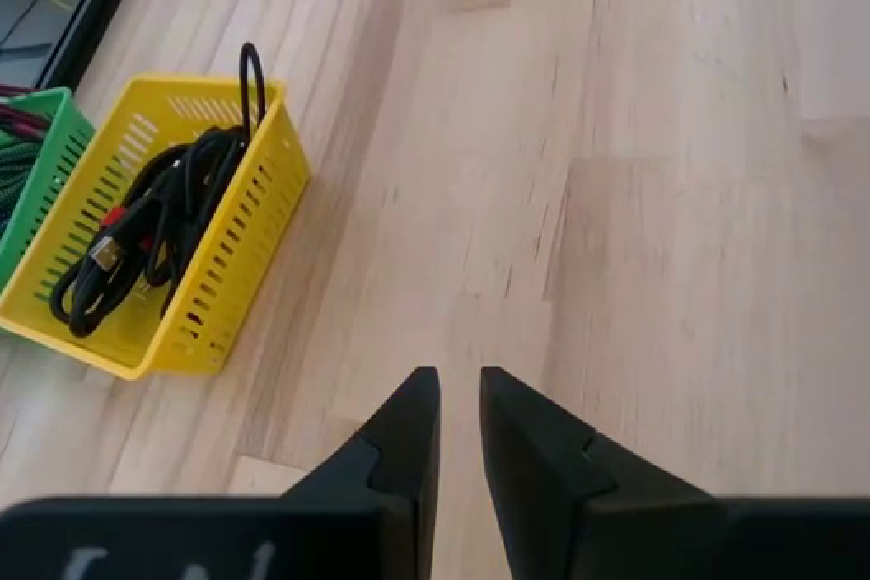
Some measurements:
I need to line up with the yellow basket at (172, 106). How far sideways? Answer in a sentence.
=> My estimate is 14.7 cm left.
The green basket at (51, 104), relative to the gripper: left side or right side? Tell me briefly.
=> Left, as far as I can tell.
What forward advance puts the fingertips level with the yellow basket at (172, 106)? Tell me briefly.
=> 22.2 cm ahead.
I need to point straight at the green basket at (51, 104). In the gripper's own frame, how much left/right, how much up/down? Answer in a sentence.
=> It's 23.0 cm left and 5.8 cm up in the gripper's frame.
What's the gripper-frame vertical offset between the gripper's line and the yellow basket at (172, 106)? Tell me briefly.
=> 5.7 cm up relative to the gripper axis.
